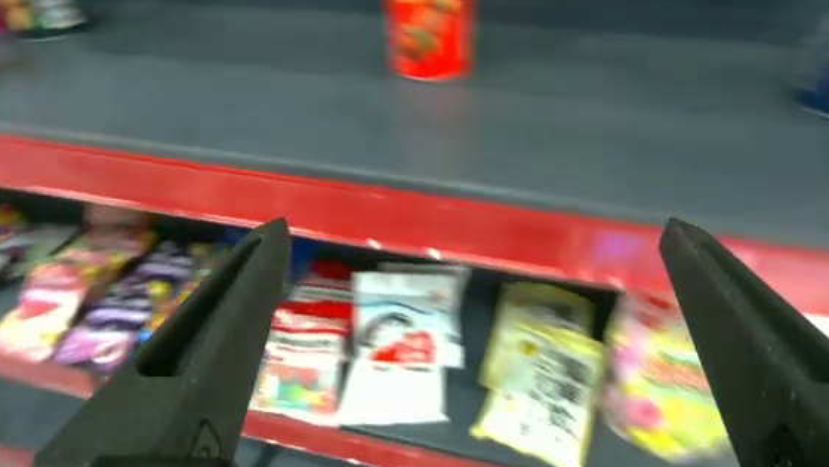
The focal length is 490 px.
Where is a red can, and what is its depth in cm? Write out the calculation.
Pixel: (430, 28)
Edge pixels: (388, 33), (472, 33)
Apparent size = 472 - 388 = 84 px
Actual size ≈ 7.1 cm
Depth = focal length * actual size / apparent size = 490 * 7.1 / 84 = 41.4 cm
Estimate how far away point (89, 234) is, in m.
0.893
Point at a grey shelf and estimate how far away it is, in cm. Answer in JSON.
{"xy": [452, 208], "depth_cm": 30.1}
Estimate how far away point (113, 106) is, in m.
0.396
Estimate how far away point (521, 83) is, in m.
0.417
